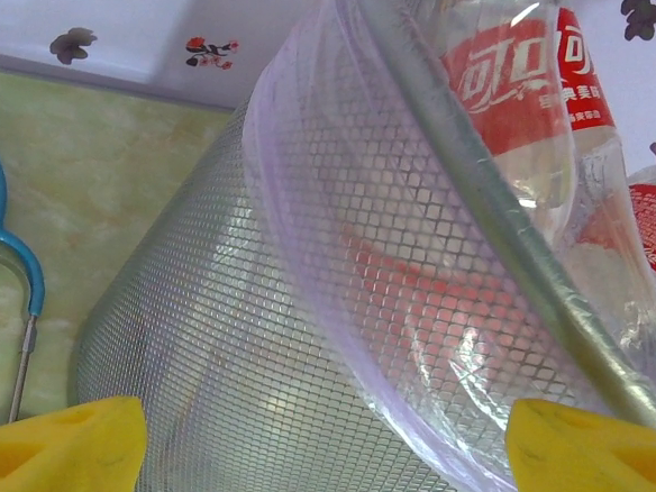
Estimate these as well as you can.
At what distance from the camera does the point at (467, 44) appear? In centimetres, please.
16.1 cm
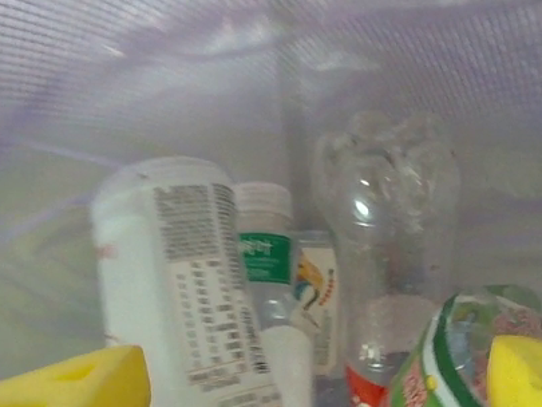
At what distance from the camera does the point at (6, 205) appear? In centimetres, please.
20.8 cm
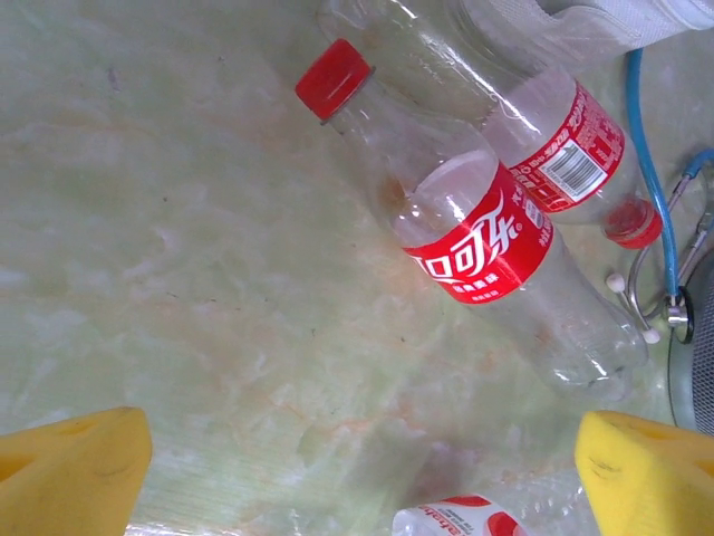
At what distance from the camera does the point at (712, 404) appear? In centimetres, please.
34.4 cm
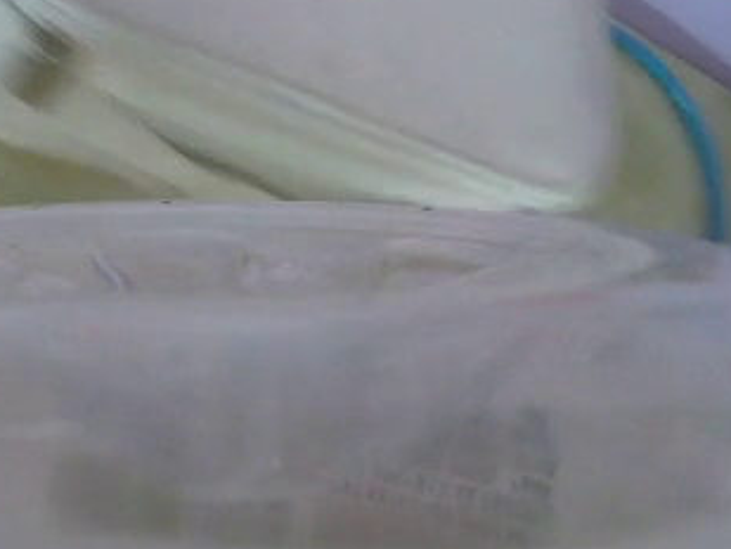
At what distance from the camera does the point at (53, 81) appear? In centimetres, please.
26.0 cm
